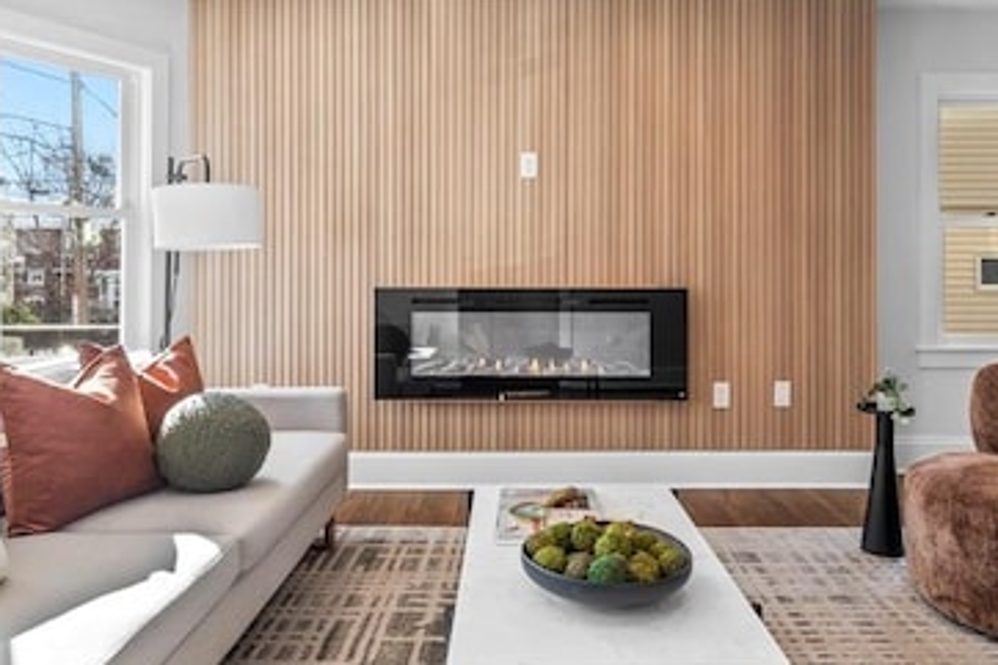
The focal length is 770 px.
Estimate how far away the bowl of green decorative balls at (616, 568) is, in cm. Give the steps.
Endpoints: (520, 552), (692, 572)
Physical size ≈ 36.7 cm
Size in pixels = √((692 − 520)² + (572 − 552)²) = 173 px
Distance from the camera = focal length × physical size / size in pixels = 770 × 36.7 / 173 = 163.3 cm
